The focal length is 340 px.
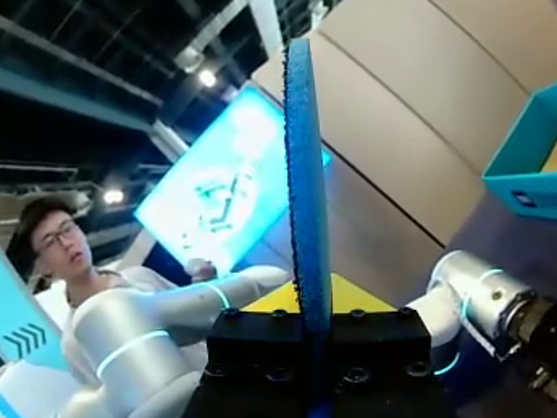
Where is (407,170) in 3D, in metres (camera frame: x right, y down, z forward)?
(0.818, -0.233, 2.045)

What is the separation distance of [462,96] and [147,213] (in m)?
2.235

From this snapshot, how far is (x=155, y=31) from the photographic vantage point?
524.6 cm

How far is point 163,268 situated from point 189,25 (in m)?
5.092

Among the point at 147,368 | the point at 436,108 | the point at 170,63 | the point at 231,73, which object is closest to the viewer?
the point at 147,368

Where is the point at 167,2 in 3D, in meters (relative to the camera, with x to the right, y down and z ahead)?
(-2.051, -3.437, 4.869)

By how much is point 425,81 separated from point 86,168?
6.498m

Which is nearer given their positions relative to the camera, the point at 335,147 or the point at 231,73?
the point at 335,147

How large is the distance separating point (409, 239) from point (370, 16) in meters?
1.572

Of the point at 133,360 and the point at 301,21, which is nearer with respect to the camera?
the point at 133,360

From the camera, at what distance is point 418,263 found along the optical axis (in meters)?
2.039

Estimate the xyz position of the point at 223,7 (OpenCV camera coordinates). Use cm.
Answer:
(-115.1, -375.8, 559.4)

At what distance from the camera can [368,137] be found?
6.711 feet

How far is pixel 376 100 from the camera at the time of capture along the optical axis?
2097mm

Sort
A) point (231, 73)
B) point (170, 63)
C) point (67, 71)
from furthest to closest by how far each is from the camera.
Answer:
point (231, 73), point (170, 63), point (67, 71)

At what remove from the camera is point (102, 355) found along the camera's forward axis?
36.8 cm

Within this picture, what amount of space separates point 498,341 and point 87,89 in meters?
6.423

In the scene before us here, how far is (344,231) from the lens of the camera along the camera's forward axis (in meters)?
2.075

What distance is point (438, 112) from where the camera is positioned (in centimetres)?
210.0

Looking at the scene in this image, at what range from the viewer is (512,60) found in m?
1.942

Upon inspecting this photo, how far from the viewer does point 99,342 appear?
374mm

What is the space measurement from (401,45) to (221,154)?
144.8 cm

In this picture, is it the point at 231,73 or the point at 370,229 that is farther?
the point at 231,73
